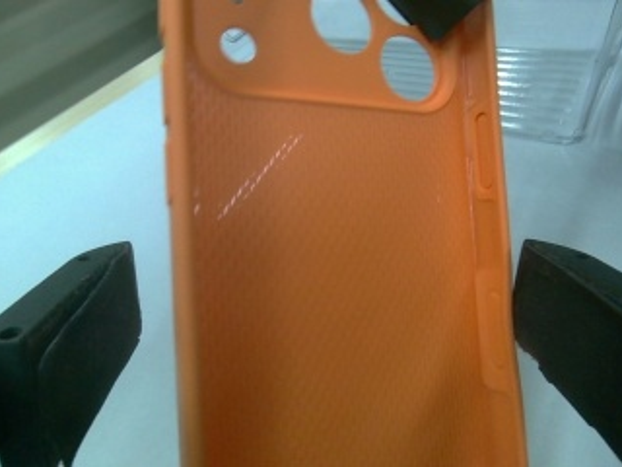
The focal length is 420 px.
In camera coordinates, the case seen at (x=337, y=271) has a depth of 9 centimetres.
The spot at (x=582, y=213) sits 19 centimetres from the camera.
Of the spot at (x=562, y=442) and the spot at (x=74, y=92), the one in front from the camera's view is the spot at (x=562, y=442).
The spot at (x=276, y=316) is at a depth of 8 centimetres.
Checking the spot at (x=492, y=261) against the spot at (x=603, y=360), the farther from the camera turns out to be the spot at (x=492, y=261).
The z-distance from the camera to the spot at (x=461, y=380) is 9 centimetres.
